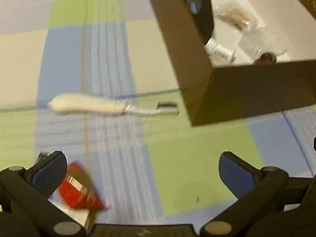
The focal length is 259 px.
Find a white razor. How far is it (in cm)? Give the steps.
Location: (93, 107)
Opposite edges: (48, 103), (178, 109)
Span in pixels = sqrt((178 - 48)**2 + (109 - 103)**2) = 130 px
Real span ~ 18.3 cm
Depth = focal length * real span / span in pixels = 259 * 18.3 / 130 = 36.5 cm
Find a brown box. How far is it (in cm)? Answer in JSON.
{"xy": [266, 89], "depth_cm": 30.3}
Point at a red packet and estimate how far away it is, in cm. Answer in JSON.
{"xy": [79, 191], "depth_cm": 25.1}
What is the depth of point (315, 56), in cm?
37.2
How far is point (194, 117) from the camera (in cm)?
33.2
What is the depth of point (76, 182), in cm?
25.7
